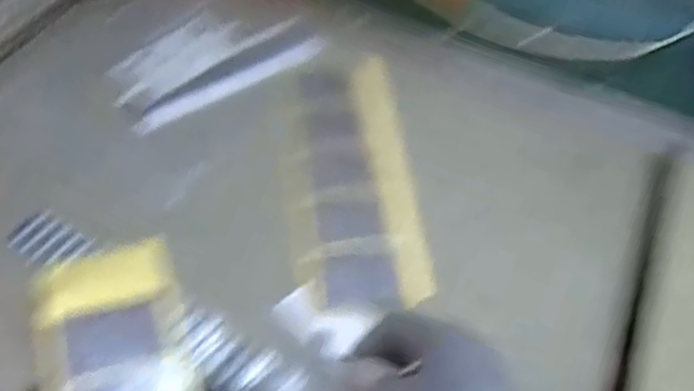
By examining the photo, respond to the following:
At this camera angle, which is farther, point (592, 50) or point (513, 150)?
point (592, 50)

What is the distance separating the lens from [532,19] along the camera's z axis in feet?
2.621

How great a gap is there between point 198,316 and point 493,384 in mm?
233

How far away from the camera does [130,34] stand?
0.709 meters

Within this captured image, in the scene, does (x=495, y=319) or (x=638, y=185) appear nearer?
(x=495, y=319)

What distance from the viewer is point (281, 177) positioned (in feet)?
1.952

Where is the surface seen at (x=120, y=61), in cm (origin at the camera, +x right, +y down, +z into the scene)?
(-21.7, -12.8, 68.1)

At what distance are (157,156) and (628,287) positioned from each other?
1.335ft

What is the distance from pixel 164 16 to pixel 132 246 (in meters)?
0.292

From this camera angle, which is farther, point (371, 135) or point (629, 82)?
point (629, 82)

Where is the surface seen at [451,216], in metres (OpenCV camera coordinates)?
(0.087, 0.018, 0.590)

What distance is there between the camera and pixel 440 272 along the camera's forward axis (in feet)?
1.833

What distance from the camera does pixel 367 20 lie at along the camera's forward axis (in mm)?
775

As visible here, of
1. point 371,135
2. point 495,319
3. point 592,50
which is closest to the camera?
point 495,319

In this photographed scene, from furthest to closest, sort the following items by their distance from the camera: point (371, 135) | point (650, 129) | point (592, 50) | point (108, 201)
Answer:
point (592, 50) > point (650, 129) > point (371, 135) > point (108, 201)

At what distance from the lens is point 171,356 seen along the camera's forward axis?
0.485 m

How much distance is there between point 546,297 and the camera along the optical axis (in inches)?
21.00

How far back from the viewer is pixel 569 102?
0.728 metres

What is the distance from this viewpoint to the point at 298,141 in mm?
625

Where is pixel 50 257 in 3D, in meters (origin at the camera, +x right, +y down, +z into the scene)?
(-0.225, 0.047, 0.538)

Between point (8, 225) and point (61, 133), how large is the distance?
10.6 centimetres

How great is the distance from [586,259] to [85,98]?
0.457m

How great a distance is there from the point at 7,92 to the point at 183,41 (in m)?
0.173
